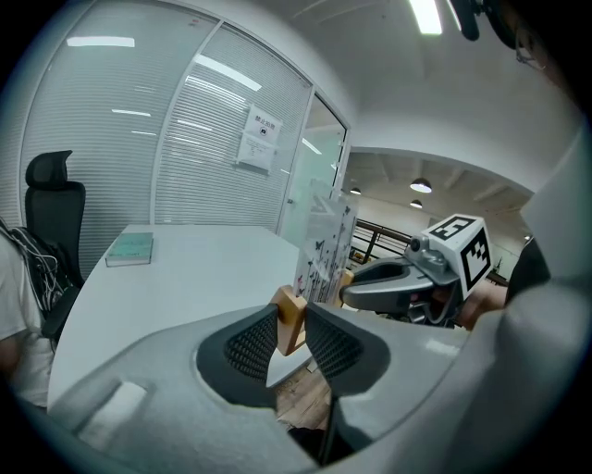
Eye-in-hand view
[request] Tell me how far into the scene the surface at x=243, y=233 sits, measured from the camera.
[reply] 944 mm
[request] Which lies at a shorter distance from the camera: the surface at x=212, y=238 or the surface at x=326, y=128?
[reply] The surface at x=212, y=238
[request] Estimate the extra distance from the camera to the surface at x=412, y=193 compared with the surface at x=384, y=232.
[reply] 1991 mm
[request] What is the distance between the camera and the surface at x=332, y=273?
[reply] 131 mm
[request] From where this photo was taken, how far away is the surface at x=178, y=288?
[reply] 334 mm
